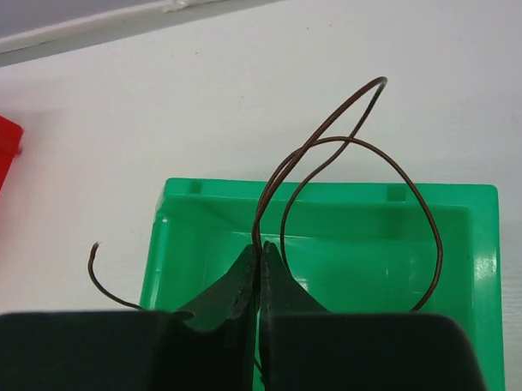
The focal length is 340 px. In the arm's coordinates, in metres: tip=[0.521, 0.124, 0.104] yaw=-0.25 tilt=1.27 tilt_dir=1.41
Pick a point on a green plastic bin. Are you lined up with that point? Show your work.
Green plastic bin: at (360, 243)
Spot straight below the gripper: (297, 279)
Offset right in the image ≈ 0.041 m
Offset up in the image ≈ 0.016 m
Image right, in the arm's axes = (cos(yaw), sin(yaw)) = (cos(-0.25), sin(-0.25)) = (0.969, -0.247)
Image up, in the arm's axes = (-sin(yaw), cos(yaw)) = (0.247, 0.969)
Move = offset right · image right + offset up · image up = 0.041 · (0.969, -0.247) + 0.016 · (0.247, 0.969) = (0.044, 0.005) m
Target = tip + move = (0.521, 0.124) + (0.044, 0.005) = (0.565, 0.129) m
Distance to move = √(0.044² + 0.005²) = 0.044 m
Lined up (within 0.02 m)? 0.044 ≥ 0.02, so no
